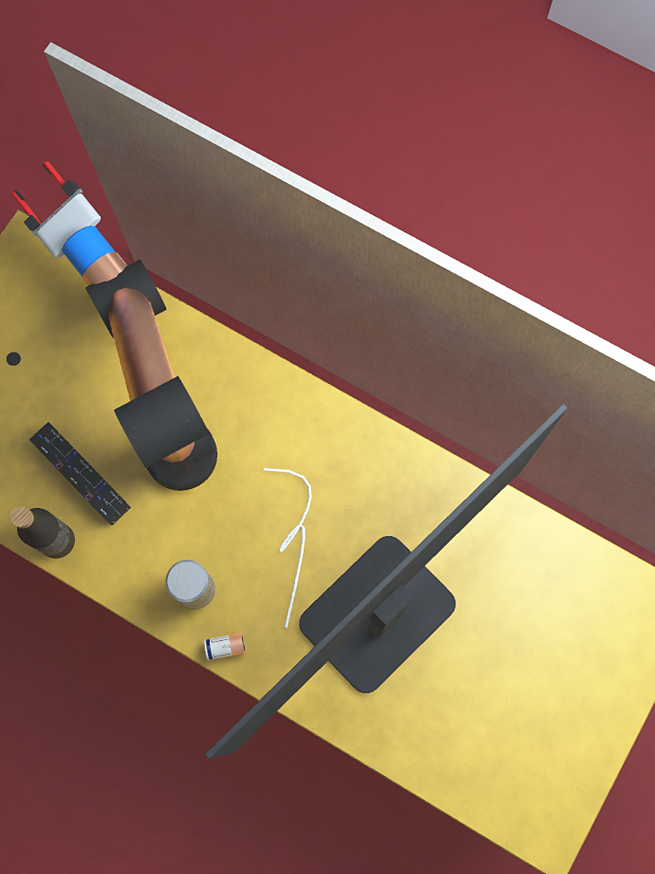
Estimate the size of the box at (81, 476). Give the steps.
True size ≈ 20.3 cm
Edges: (38, 430), (121, 517)
Size in the image = √((121 - 38)² + (517 - 430)²) = 120 px
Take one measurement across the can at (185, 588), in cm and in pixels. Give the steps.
True size ≈ 6.3 cm
Edges: (175, 599), (205, 570)
Size in the image = √((205 - 175)² + (599 - 570)²) = 42 px
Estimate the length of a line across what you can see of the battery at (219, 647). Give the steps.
True size ≈ 6.4 cm
Edges: (205, 650), (244, 642)
Size in the image = √((244 - 205)² + (650 - 642)²) = 40 px
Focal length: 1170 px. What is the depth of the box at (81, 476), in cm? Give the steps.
Depth = focal length · true size / size in the image = 1170 · 20.3 / 120 = 197.9 cm
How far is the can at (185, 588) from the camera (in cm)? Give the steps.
Depth = focal length · true size / size in the image = 1170 · 6.3 / 42 = 175.5 cm
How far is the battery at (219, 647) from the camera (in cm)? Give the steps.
Depth = focal length · true size / size in the image = 1170 · 6.4 / 40 = 187.2 cm
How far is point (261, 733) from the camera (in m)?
2.513
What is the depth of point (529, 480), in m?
2.623
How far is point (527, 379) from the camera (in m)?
2.052
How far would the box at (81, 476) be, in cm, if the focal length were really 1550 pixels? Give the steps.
Depth = focal length · true size / size in the image = 1550 · 20.3 / 120 = 262.2 cm
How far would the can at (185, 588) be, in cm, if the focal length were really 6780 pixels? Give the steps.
Depth = focal length · true size / size in the image = 6780 · 6.3 / 42 = 1017.0 cm
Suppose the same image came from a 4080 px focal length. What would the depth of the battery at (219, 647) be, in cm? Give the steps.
Depth = focal length · true size / size in the image = 4080 · 6.4 / 40 = 652.8 cm
